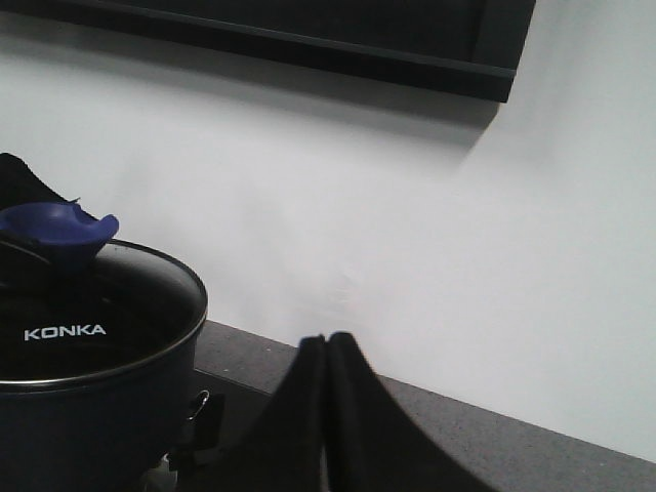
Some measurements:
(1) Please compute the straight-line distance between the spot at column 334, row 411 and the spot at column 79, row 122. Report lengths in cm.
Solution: About 60.0 centimetres
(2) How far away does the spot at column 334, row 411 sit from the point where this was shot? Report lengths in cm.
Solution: About 8.7 centimetres
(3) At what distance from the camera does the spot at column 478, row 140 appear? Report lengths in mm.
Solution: About 463 millimetres
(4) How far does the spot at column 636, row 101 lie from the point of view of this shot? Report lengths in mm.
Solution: About 421 millimetres
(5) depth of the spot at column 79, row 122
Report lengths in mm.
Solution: About 586 millimetres
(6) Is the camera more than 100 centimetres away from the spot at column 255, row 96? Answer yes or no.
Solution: No
